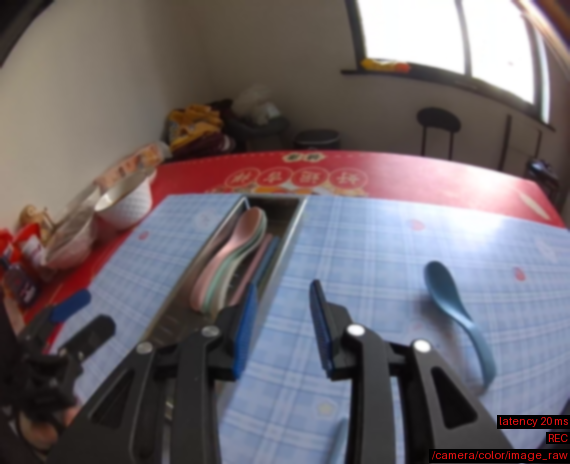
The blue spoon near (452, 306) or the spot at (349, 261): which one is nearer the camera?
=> The blue spoon near (452, 306), it seems.
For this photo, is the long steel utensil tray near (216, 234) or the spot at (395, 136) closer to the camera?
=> Closer: the long steel utensil tray near (216, 234)
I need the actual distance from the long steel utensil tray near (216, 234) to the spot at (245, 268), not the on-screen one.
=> My estimate is 52 millimeters.
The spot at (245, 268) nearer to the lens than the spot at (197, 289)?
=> no
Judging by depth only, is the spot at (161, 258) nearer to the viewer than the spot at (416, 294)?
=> no
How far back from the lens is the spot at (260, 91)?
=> The depth is 874 millimeters.
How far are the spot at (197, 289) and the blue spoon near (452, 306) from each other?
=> Estimated: 259 millimeters.
